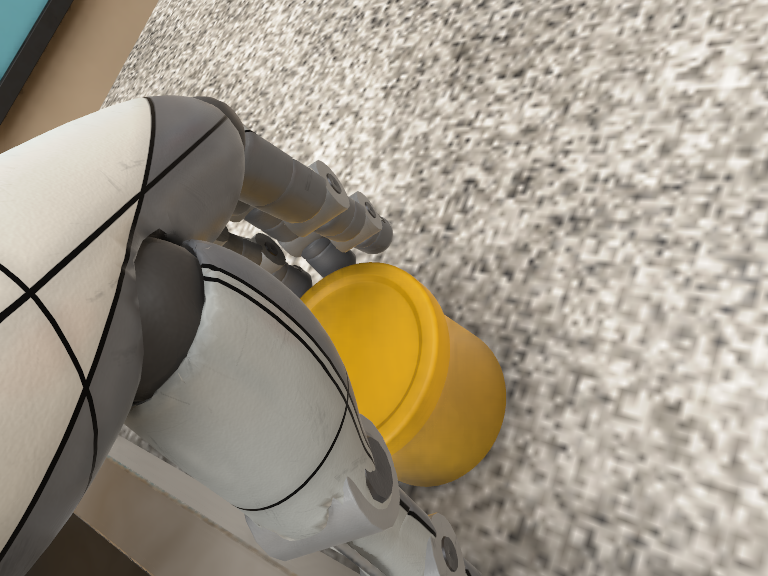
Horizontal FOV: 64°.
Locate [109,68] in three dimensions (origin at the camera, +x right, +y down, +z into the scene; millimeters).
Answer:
(-538, -430, 1193)

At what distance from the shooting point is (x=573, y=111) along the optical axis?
26.1 cm

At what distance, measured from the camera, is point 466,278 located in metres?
0.257

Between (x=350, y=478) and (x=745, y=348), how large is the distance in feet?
0.476

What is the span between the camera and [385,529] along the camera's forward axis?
110 mm

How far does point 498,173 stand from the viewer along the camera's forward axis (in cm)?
27.0

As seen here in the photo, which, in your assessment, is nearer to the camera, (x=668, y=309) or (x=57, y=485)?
(x=57, y=485)

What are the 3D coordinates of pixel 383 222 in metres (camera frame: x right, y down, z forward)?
(0.000, -0.023, 0.216)

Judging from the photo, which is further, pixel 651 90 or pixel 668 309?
pixel 651 90

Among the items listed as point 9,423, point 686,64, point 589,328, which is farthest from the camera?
point 686,64

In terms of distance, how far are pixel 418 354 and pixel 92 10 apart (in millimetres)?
1248

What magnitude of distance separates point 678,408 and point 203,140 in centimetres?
16.3

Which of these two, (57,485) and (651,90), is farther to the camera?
(651,90)

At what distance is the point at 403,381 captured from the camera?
0.182m

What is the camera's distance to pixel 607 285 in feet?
0.726

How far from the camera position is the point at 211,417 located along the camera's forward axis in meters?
0.086

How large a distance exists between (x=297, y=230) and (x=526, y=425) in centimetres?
10.7

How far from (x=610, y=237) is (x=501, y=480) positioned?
9.8 cm

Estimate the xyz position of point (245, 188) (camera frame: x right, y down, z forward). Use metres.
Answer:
(-0.034, -0.024, 0.148)

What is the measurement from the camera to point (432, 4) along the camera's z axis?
0.346 m

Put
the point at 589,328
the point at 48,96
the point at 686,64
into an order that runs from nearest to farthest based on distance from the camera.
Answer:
the point at 589,328
the point at 686,64
the point at 48,96

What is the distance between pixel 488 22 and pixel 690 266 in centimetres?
17.5

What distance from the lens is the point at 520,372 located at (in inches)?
8.91
